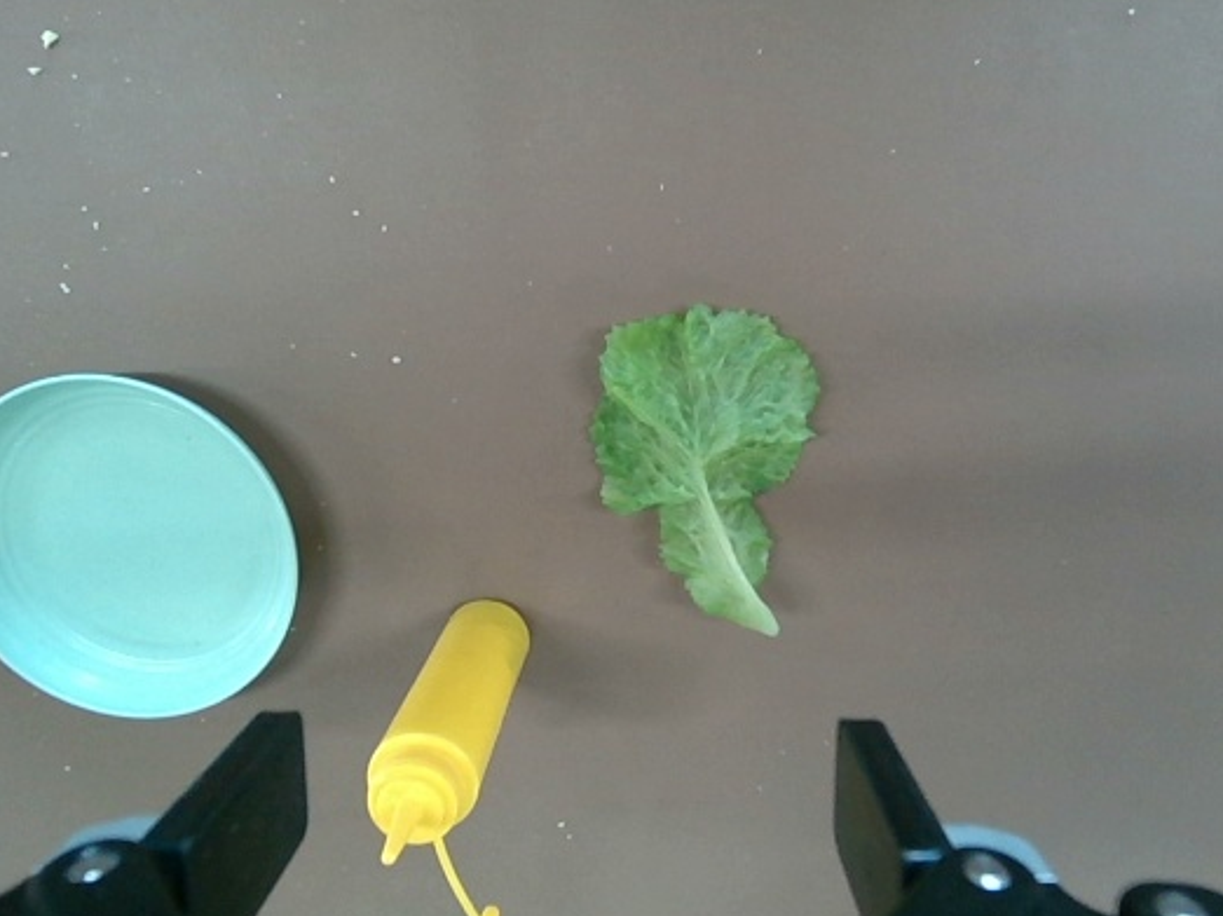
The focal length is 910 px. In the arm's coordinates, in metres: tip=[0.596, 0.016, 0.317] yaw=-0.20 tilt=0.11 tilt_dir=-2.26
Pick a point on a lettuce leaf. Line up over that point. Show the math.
Lettuce leaf: pixel (704, 415)
Where the gripper would land: (642, 402)
Offset right in the image ≈ 0.031 m
Offset up in the image ≈ -0.007 m
Image right, in the arm's axes = (cos(yaw), sin(yaw)) = (cos(-0.20), sin(-0.20)) = (0.980, -0.199)
Image up, in the arm's axes = (-sin(yaw), cos(yaw)) = (0.199, 0.980)
Move = offset right * image right + offset up * image up = 0.031 * (0.980, -0.199) + (-0.007) * (0.199, 0.980) = (0.029, -0.013) m
Target = tip + move = (0.596, 0.016) + (0.029, -0.013) = (0.625, 0.003) m
Length of the move = sqrt(0.029^2 + (-0.013)^2) = 0.032 m
Already lined up (within 0.02 m)? 0.032 >= 0.02, so no
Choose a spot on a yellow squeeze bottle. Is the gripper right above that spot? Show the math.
Yellow squeeze bottle: pixel (427, 769)
Where the gripper would land: (642, 402)
Offset right in the image ≈ -0.082 m
Offset up in the image ≈ -0.124 m
Image right, in the arm's axes = (cos(yaw), sin(yaw)) = (cos(-0.20), sin(-0.20)) = (0.980, -0.199)
Image up, in the arm's axes = (-sin(yaw), cos(yaw)) = (0.199, 0.980)
Move = offset right * image right + offset up * image up = -0.082 * (0.980, -0.199) + (-0.124) * (0.199, 0.980) = (-0.105, -0.105) m
Target = tip + move = (0.596, 0.016) + (-0.105, -0.105) = (0.491, -0.089) m
Length of the move = sqrt((-0.105)^2 + (-0.105)^2) = 0.148 m
Lined up (within 0.02 m)? 0.148 >= 0.02, so no
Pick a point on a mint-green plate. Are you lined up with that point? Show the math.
Mint-green plate: pixel (113, 535)
Where the gripper would land: (642, 402)
Offset right in the image ≈ -0.297 m
Offset up in the image ≈ -0.080 m
Image right, in the arm's axes = (cos(yaw), sin(yaw)) = (cos(-0.20), sin(-0.20)) = (0.980, -0.199)
Image up, in the arm's axes = (-sin(yaw), cos(yaw)) = (0.199, 0.980)
Move = offset right * image right + offset up * image up = -0.297 * (0.980, -0.199) + (-0.080) * (0.199, 0.980) = (-0.307, -0.019) m
Target = tip + move = (0.596, 0.016) + (-0.307, -0.019) = (0.289, -0.003) m
Length of the move = sqrt((-0.307)^2 + (-0.019)^2) = 0.308 m
Lined up (within 0.02 m)? 0.308 >= 0.02, so no
